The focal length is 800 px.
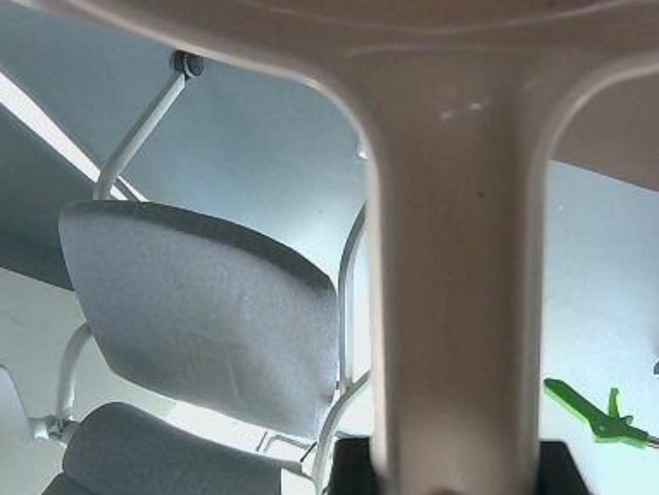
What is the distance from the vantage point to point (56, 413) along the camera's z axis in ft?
4.580

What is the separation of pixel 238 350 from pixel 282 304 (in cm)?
14.0

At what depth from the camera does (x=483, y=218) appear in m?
0.131

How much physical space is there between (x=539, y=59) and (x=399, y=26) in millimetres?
25

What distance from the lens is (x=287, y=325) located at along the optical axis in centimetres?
121.1

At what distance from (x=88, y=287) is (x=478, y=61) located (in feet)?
4.188

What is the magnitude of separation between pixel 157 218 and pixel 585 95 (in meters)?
1.126

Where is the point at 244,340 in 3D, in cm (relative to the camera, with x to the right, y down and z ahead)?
(-13.4, 14.7, 126.3)

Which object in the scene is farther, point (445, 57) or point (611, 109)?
point (611, 109)

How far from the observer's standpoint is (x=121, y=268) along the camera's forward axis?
4.200ft

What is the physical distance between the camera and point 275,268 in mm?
1161

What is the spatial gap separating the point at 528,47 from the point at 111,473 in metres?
1.333

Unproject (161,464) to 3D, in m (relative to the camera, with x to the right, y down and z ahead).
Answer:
(-0.281, 0.364, 1.337)

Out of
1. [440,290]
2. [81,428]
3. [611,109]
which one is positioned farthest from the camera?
[81,428]

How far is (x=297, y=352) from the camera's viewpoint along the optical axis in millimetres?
1238

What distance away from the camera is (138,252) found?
4.095ft

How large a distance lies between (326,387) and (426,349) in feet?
3.755

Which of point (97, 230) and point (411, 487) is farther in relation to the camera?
point (97, 230)

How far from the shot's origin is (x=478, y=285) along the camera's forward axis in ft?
0.431

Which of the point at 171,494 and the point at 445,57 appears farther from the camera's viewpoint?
the point at 171,494

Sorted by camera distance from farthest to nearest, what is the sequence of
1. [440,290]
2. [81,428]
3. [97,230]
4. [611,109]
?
[81,428], [97,230], [611,109], [440,290]

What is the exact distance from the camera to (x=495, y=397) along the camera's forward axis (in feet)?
0.433

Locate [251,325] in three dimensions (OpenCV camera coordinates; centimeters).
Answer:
(-12.0, 12.0, 123.6)
